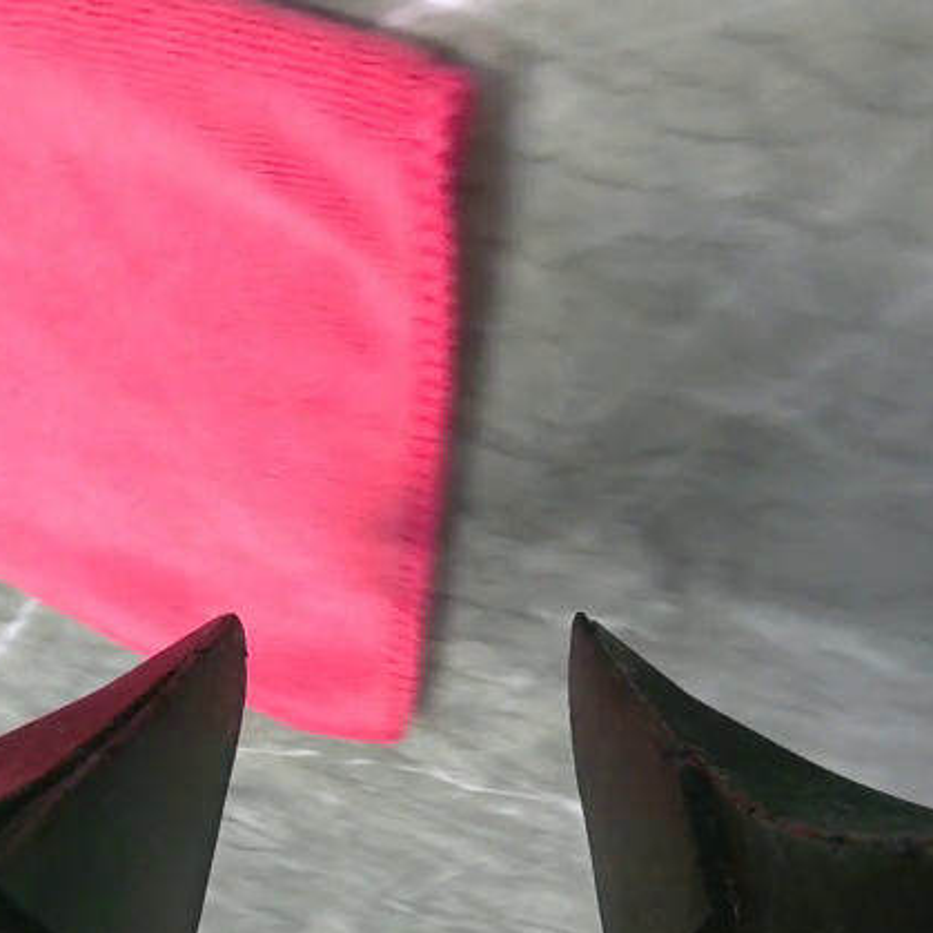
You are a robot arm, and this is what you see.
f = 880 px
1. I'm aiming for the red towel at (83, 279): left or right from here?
left
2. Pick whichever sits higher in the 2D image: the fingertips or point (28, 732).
the fingertips
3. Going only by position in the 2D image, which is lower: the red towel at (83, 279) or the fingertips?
the fingertips
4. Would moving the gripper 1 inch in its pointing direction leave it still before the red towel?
yes
